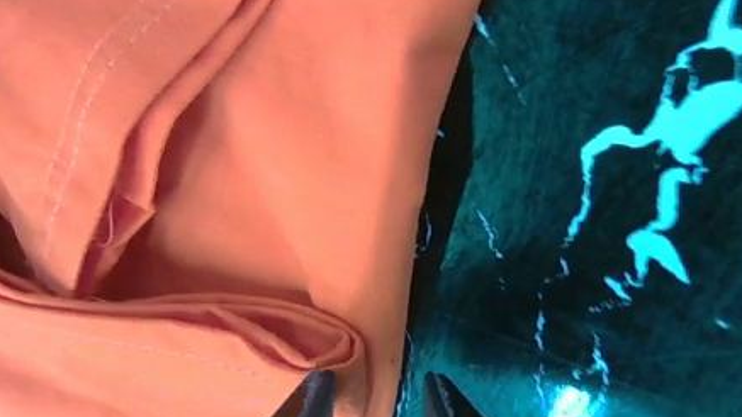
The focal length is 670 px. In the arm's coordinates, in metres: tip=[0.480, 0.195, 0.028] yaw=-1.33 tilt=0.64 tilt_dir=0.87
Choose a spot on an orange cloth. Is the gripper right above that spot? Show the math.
Orange cloth: at (136, 112)
Where the gripper would land: (396, 361)
Offset right in the image ≈ -0.052 m
Offset up in the image ≈ 0.058 m
Image right, in the arm's axes = (cos(yaw), sin(yaw)) = (cos(-1.33), sin(-1.33)) = (0.238, -0.971)
Image up, in the arm's axes = (-sin(yaw), cos(yaw)) = (0.971, 0.238)
Move = offset right × image right + offset up × image up = -0.052 × (0.238, -0.971) + 0.058 × (0.971, 0.238) = (0.044, 0.064) m
Target = tip + move = (0.480, 0.195) + (0.044, 0.064) = (0.524, 0.259) m
Length of the move = √(0.044² + 0.064²) = 0.078 m
Lined up (within 0.02 m)? 0.078 ≥ 0.02, so no
